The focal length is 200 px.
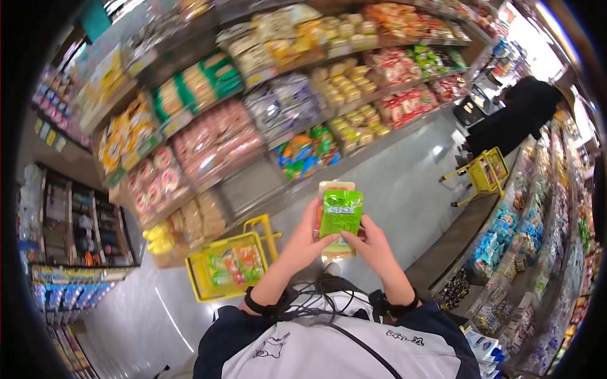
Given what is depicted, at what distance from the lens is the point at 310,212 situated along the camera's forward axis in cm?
32.4

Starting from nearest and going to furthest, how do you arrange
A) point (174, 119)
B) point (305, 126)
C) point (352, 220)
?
point (352, 220)
point (174, 119)
point (305, 126)

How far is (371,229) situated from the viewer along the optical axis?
32.0 centimetres

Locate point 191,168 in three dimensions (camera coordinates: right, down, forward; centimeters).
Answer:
(-40.1, -10.0, 55.6)

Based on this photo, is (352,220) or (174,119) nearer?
(352,220)

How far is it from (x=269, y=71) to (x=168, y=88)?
15.13 inches

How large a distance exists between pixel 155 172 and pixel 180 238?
0.409 metres

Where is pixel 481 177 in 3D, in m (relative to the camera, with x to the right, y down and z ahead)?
(1.311, -0.165, 1.064)

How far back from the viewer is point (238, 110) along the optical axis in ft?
1.922

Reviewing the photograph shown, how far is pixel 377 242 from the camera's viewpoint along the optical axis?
1.031 feet

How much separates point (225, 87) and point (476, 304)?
1.321m

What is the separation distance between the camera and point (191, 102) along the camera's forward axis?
1.495ft

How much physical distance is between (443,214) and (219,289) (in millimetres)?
1830

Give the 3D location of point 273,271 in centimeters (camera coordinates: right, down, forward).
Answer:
(-6.4, 12.3, 30.8)

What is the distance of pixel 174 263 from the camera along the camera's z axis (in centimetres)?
89.5

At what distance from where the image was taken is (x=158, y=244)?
66.9cm

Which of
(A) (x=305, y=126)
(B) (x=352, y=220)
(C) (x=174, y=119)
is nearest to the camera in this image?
(B) (x=352, y=220)

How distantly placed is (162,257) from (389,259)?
1167 millimetres

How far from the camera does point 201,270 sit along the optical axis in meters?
0.884

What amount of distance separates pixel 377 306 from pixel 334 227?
0.221 metres

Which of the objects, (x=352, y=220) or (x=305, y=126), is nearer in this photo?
(x=352, y=220)

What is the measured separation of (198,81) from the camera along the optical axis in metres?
0.467
